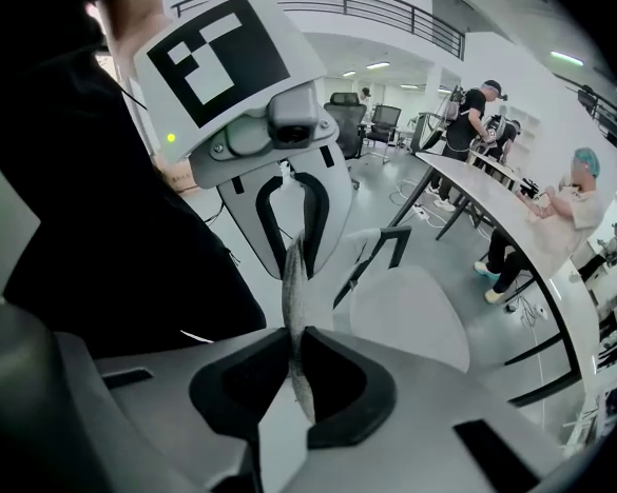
Of the spot at (436, 245) and the spot at (438, 206), the lower depth value goes to the spot at (436, 245).
The straight-line distance between the spot at (436, 245) and the spot at (251, 255) is 1.7 m.
Between the spot at (332, 197) and the spot at (383, 139), the one that lies farther from the camera is the spot at (383, 139).
From where the picture was taken, the spot at (351, 141) is about 1.6 m away.
Between the spot at (251, 255) and the spot at (415, 142), the one closer to the camera is the spot at (251, 255).
